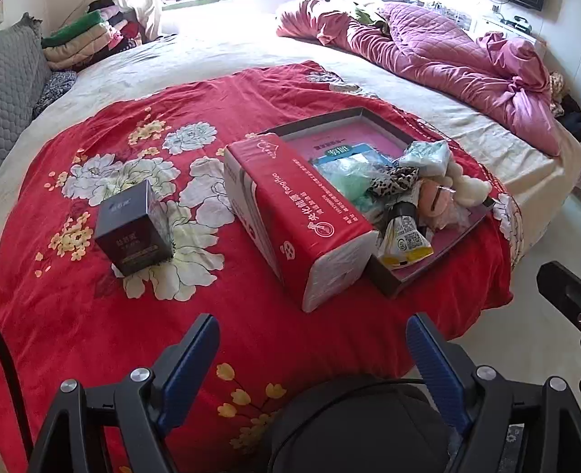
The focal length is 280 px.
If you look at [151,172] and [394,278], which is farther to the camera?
[151,172]

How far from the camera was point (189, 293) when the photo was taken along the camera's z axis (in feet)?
0.90

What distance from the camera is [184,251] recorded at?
0.31 m

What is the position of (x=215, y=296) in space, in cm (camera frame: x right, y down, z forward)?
(-7.7, 6.0, 27.2)

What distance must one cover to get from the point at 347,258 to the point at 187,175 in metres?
0.28

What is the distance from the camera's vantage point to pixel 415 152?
0.993 feet

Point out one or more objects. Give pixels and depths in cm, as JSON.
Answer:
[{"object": "red tissue pack", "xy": [290, 214], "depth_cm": 22.8}, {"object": "dark box", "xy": [135, 225], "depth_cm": 26.5}]

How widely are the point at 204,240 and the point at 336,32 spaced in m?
0.99

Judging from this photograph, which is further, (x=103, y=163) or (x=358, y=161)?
(x=103, y=163)

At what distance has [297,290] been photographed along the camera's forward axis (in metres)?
0.25

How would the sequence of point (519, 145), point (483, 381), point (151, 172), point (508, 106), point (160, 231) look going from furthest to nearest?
point (508, 106), point (519, 145), point (151, 172), point (160, 231), point (483, 381)

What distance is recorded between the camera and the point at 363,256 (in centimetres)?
24.8

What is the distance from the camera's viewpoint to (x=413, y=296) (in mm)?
271

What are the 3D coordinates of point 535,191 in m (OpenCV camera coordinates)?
(0.486, -0.094, 0.389)

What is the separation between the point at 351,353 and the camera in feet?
0.82

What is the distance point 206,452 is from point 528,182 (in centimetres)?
67.0

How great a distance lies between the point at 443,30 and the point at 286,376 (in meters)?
1.21

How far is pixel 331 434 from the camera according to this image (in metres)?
0.16
